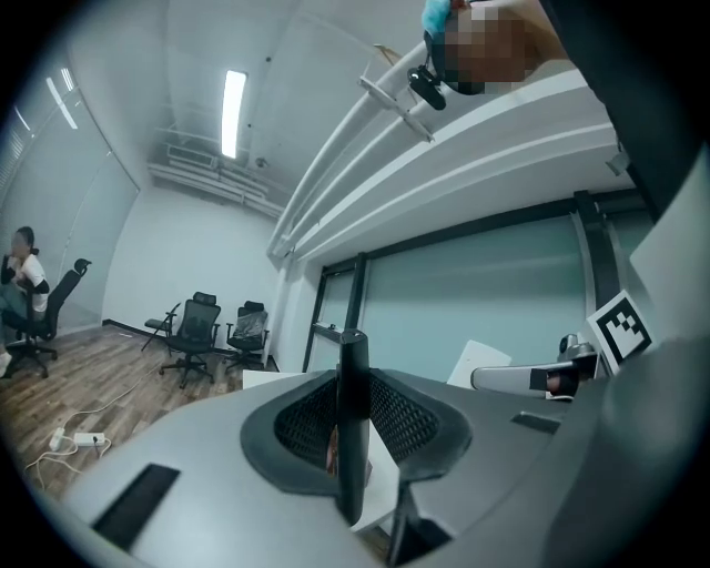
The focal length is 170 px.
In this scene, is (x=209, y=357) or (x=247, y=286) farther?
(x=247, y=286)

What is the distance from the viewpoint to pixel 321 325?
2.159m

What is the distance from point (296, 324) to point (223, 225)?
2276mm

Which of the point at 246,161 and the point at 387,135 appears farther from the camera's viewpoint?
the point at 246,161

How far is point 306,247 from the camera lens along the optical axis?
7.807ft

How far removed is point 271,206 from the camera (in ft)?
8.459

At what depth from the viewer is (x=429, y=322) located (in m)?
1.034

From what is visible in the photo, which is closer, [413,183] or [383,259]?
[413,183]

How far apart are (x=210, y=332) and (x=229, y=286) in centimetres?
97.7

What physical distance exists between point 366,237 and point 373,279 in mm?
421

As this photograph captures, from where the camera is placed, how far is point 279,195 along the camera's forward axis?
2747 millimetres

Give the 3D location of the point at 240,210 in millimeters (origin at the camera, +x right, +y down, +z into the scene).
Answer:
(-2164, -1423, 2657)

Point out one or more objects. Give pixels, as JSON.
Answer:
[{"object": "black remote control", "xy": [353, 384]}]

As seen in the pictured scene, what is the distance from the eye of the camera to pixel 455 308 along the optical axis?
91.6 centimetres

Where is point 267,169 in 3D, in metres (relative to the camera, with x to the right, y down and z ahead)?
(-1.457, -1.957, 2.303)

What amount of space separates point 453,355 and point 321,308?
182.4 cm

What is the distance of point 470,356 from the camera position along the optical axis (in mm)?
160

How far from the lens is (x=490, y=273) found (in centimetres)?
78.2
